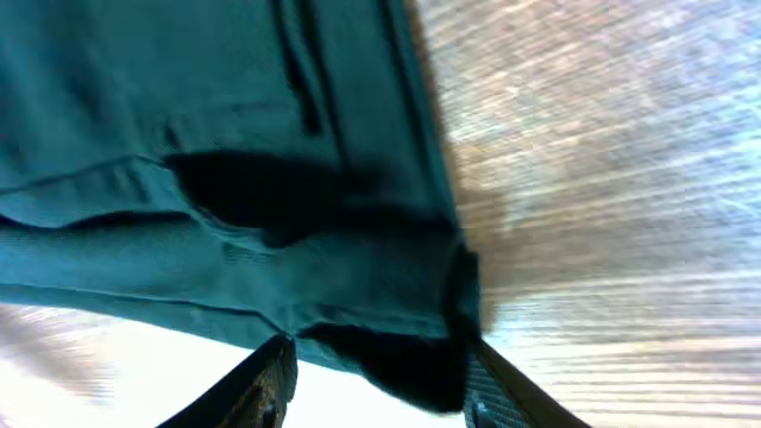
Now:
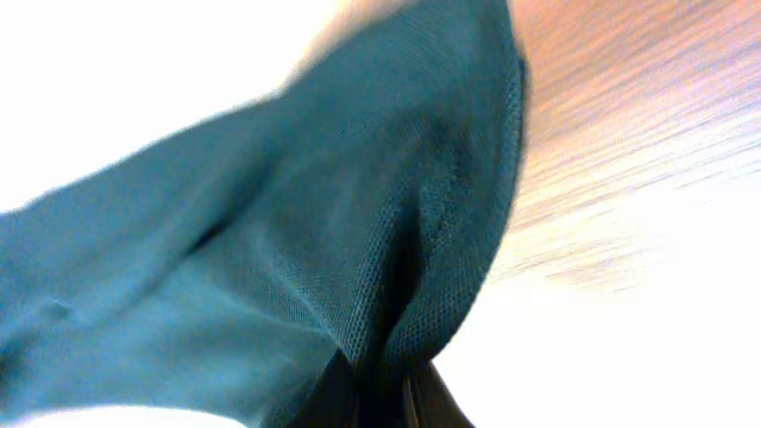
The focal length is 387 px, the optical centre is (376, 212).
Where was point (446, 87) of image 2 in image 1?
out of view
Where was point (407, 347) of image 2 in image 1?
on the gripper
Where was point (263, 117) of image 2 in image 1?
out of view
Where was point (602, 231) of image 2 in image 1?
out of view
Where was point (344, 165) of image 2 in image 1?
out of view
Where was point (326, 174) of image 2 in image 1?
out of view
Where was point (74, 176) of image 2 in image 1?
out of view
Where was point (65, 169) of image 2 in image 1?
out of view
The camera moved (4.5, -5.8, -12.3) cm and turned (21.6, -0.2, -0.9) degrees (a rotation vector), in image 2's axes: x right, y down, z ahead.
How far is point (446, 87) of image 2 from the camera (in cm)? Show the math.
In image 1: out of view, so can't triangulate
Depth ~ 14.6 cm
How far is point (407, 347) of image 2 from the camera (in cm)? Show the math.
In image 1: it moves with the camera, so can't triangulate
Depth ~ 8.6 cm
